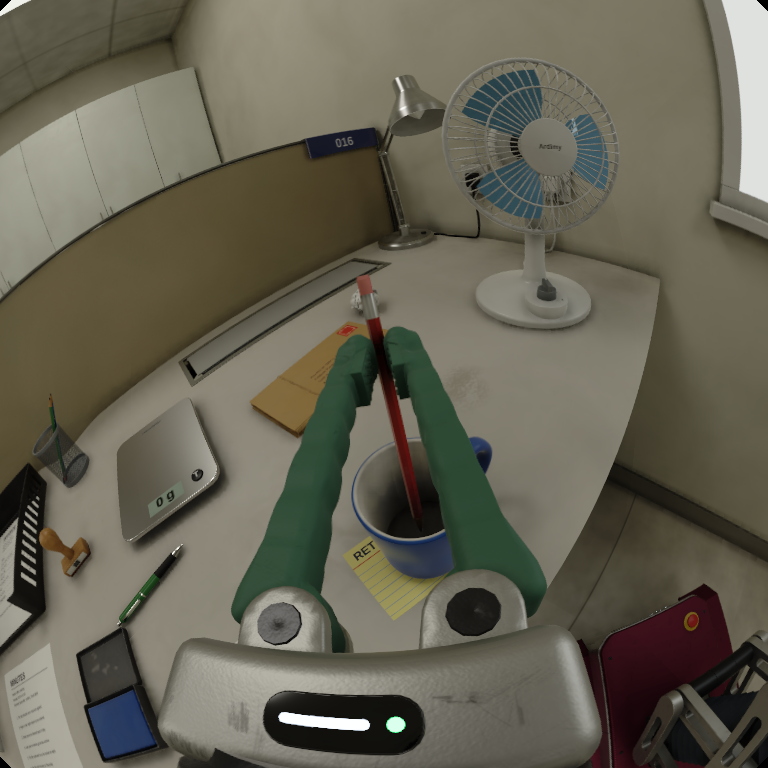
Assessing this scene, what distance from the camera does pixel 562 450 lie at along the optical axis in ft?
0.949

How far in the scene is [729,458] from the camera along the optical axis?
1.712 ft

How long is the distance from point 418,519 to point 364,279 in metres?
0.158

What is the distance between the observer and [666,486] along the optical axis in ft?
2.468

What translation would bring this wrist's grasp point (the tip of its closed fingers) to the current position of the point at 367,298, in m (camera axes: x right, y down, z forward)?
(-0.007, -0.028, -0.011)

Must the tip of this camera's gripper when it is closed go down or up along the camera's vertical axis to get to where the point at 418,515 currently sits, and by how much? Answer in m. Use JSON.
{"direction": "down", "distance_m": 0.105}

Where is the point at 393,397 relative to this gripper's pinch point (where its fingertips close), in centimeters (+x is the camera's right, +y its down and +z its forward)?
(0.7, 2.4, 0.7)

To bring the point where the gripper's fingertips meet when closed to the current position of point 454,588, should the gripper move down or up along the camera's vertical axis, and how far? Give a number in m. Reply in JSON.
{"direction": "down", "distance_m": 0.052}

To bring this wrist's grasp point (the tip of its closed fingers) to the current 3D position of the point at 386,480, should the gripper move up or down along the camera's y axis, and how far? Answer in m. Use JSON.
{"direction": "down", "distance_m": 0.090}

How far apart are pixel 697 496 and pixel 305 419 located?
1.206 metres

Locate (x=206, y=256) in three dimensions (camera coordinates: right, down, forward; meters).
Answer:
(-0.427, -0.307, 0.653)

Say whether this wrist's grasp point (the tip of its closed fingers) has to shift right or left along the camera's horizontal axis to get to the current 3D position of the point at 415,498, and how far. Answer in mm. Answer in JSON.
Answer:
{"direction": "right", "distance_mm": 22}

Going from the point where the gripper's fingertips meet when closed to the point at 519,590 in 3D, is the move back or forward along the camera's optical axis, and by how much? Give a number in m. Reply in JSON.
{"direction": "back", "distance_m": 0.128}

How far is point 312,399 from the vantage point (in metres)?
0.408

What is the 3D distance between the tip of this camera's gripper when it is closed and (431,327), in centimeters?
34.9

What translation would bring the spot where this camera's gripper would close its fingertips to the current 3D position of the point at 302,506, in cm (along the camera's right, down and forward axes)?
(-1.9, 4.7, -9.7)

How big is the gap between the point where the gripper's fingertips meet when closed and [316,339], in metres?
0.398

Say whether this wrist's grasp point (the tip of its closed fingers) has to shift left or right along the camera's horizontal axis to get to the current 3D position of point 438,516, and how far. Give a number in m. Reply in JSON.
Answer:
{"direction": "right", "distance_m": 0.049}

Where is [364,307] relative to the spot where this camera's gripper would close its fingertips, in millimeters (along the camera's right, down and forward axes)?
(-8, -24, -9)
